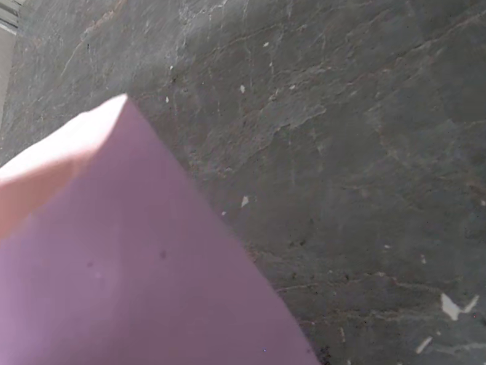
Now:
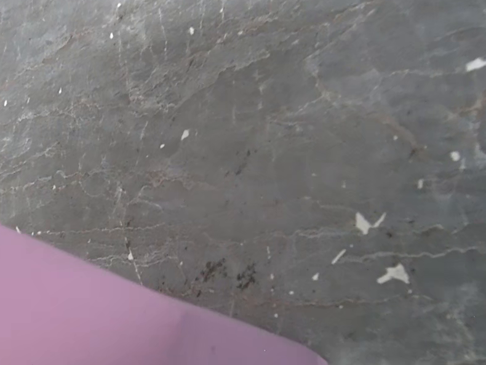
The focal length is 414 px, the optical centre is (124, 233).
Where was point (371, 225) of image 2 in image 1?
[461, 310]
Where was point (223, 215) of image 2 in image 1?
[290, 290]
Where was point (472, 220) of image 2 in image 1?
out of view
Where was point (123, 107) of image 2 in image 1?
[185, 173]
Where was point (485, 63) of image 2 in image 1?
out of view
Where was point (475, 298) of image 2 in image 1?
out of view
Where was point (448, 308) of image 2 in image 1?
out of view
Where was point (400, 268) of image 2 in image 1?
out of view
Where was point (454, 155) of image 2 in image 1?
out of view
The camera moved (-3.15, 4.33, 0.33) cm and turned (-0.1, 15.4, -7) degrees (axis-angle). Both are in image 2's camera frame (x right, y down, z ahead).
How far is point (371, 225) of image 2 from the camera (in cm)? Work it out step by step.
Match in image 1: (461, 310)
Lens distortion: small, but non-square pixels can throw off triangulation
Depth by eye ≈ 18.5 cm
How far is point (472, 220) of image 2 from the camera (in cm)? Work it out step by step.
Match in image 1: out of view, so can't triangulate
Depth by eye ≈ 16.4 cm
